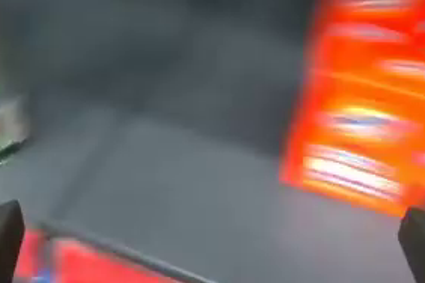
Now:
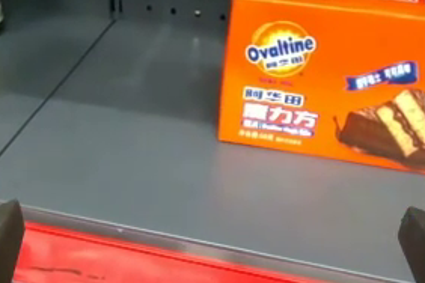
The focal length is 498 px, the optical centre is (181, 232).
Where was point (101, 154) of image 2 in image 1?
[174, 187]
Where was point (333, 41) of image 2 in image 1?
[415, 123]
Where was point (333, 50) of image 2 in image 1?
[414, 130]
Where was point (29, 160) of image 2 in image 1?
[108, 187]
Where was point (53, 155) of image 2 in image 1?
[130, 185]
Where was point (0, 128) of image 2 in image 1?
[83, 147]
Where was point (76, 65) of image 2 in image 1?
[157, 73]
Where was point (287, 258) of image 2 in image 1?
out of view
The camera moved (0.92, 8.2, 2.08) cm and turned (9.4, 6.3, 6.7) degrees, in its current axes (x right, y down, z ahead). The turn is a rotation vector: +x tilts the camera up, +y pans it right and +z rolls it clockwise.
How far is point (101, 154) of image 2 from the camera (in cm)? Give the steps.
In image 1: (174, 187)
Lens distortion: small
With the camera's turn undone = (174, 187) rotated by (-9.4, -6.3, -6.7) degrees = (119, 273)
Disparity in y = 273 − 154 = 119 px
Pixels from centre = 273 − 232 = 41 px
Depth = (focal length × move down − pixels from centre × move ahead) / disparity = (498 × 8.2 − 41 × 2.08) / 119 = (4083.6 − 85.28) / 119 = 3998.32 / 119 = 33.6 cm
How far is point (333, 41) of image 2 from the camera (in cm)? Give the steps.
In image 1: (415, 123)
Lens distortion: small
With the camera's turn undone = (415, 123) rotated by (-9.4, -6.3, -6.7) degrees = (338, 187)
Disparity in y = 187 − 41 = 146 px
Pixels from centre = 187 − 232 = -45 px
Depth = (focal length × move down − pixels from centre × move ahead) / disparity = (498 × 8.2 − (-45) × 2.08) / 146 = (4083.6 − (-93.6)) / 146 = 4177.2 / 146 = 28.6 cm
